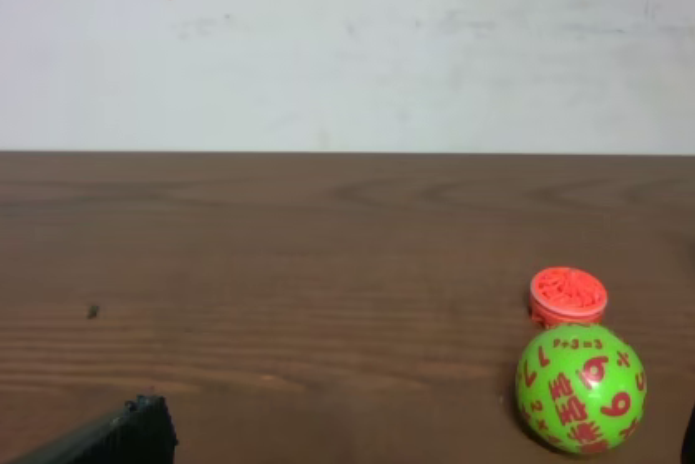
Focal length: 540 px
<question>If the gripper moves 10 centimeters in the direction it points, is it still short of the orange disc at (x=566, y=290), or not? Return a boolean.</question>
<answer>True</answer>
<question>Which direction, left or right, aligns the end effector with the orange disc at (x=566, y=290)?</question>
<answer>Easy: right.</answer>
